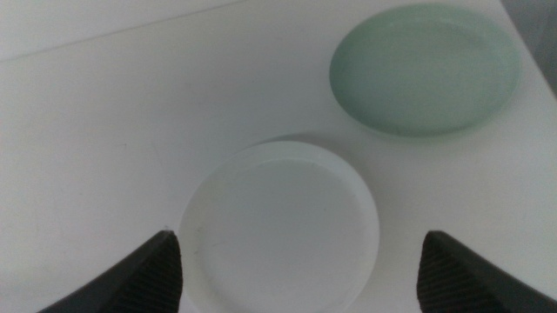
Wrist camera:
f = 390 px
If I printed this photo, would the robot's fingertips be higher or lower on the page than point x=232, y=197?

lower

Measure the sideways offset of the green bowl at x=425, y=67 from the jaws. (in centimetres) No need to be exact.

15 centimetres to the right

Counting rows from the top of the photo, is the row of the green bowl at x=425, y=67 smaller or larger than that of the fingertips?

smaller

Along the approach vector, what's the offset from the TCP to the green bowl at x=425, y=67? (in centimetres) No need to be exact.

33 centimetres

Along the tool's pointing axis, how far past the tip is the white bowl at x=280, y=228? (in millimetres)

220 millimetres

